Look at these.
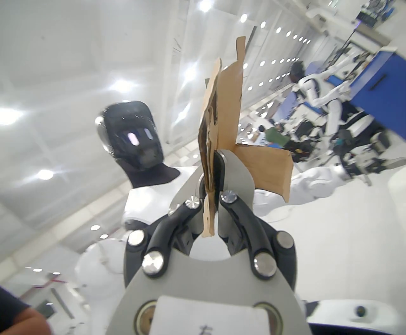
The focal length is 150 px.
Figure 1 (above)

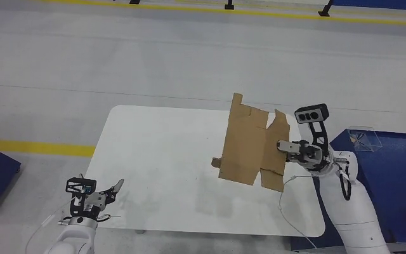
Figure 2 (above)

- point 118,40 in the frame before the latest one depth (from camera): 300 cm.
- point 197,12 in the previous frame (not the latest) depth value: 362 cm.
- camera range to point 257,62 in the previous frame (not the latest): 564 cm.
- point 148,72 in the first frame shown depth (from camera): 391 cm.
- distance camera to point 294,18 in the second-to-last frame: 508 cm.
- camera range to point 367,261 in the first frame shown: 110 cm.
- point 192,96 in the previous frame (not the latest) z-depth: 518 cm.
